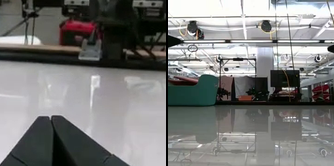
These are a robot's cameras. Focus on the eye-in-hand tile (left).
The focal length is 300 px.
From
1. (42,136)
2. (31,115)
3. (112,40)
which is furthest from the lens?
(112,40)

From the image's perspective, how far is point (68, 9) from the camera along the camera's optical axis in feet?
1.91

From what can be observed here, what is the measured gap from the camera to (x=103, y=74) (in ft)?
2.30

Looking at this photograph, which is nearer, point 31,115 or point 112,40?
point 31,115

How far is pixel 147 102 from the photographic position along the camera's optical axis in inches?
22.72

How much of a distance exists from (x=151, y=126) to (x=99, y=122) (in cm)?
7.9

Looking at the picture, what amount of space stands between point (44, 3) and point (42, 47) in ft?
1.06

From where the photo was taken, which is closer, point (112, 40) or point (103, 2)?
point (103, 2)

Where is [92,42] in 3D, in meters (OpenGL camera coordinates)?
(0.021, 0.108, -0.831)

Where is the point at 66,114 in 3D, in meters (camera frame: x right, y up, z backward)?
(-0.028, -0.053, -0.513)

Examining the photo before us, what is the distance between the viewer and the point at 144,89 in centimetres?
63.3

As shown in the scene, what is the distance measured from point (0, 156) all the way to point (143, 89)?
341mm

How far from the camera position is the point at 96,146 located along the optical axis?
8.2 centimetres

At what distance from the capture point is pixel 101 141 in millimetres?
448

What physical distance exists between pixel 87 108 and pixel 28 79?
0.577ft

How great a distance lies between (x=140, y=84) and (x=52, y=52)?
256 millimetres

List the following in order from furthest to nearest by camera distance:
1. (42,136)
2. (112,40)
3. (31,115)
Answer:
(112,40)
(31,115)
(42,136)

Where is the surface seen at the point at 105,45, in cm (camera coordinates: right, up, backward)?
(5.0, 9.0, -75.4)

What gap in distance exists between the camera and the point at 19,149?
7.7cm

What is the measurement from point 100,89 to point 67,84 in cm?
6.7

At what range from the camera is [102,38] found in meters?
0.75

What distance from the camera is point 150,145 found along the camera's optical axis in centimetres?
44.8
